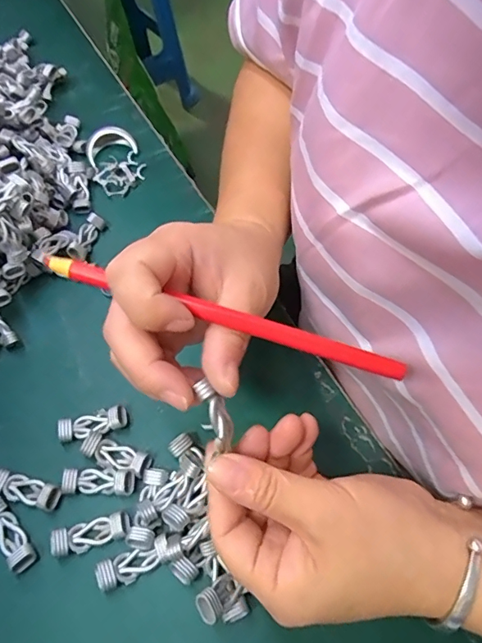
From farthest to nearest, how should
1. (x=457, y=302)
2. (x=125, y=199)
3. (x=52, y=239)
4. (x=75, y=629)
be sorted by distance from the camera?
(x=125, y=199)
(x=52, y=239)
(x=75, y=629)
(x=457, y=302)

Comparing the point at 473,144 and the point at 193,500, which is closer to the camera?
the point at 473,144

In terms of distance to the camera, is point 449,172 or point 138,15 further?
point 138,15

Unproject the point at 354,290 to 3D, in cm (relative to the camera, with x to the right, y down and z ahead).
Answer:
(5.8, -1.6, 23.9)

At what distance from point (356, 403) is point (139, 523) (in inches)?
6.16

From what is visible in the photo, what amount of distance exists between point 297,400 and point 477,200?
176mm

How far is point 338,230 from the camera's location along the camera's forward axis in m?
0.23

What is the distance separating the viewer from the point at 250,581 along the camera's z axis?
197mm

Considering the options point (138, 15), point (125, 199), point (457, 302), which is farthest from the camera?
point (138, 15)

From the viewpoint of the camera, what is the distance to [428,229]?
20.2cm

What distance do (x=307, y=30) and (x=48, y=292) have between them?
0.852 ft

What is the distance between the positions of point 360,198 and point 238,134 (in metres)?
0.15

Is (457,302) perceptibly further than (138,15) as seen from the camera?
No

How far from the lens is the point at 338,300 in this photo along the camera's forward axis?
257 millimetres

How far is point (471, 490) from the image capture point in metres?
0.21

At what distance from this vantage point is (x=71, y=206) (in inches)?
15.71

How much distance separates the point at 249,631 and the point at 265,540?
0.08 m

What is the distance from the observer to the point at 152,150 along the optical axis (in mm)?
434

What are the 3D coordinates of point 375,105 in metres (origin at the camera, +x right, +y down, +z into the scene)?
(0.057, -0.091, 0.198)

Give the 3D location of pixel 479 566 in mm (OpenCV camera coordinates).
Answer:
(94, 97, 184)

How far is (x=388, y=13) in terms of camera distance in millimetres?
177

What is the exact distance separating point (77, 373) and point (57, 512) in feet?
0.31

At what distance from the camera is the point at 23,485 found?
292 mm
